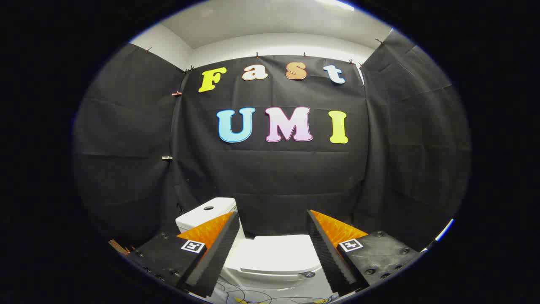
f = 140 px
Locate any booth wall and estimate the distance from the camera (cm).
(274, 177), 98.2 cm
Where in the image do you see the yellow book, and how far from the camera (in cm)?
I can't tell, because I don't see any yellow book.
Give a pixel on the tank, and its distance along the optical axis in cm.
(202, 213), 41.8 cm
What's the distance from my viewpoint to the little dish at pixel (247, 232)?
I don't see any little dish in this image.
